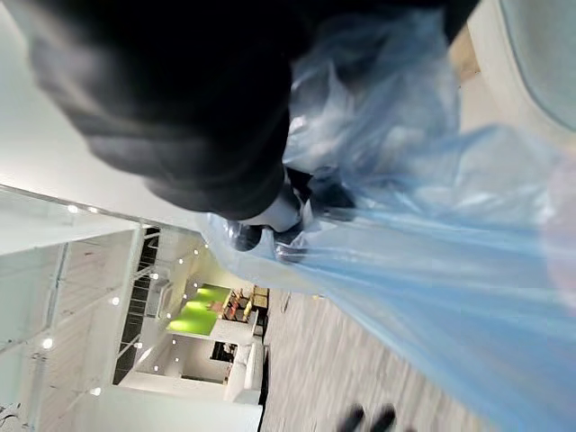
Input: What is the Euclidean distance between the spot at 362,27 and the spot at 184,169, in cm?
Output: 9.0 centimetres
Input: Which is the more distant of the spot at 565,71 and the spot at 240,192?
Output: The spot at 565,71
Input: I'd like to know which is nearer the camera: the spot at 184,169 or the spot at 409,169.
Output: The spot at 184,169
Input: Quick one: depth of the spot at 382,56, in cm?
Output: 11.6 centimetres
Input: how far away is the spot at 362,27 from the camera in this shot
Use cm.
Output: 10.2 centimetres
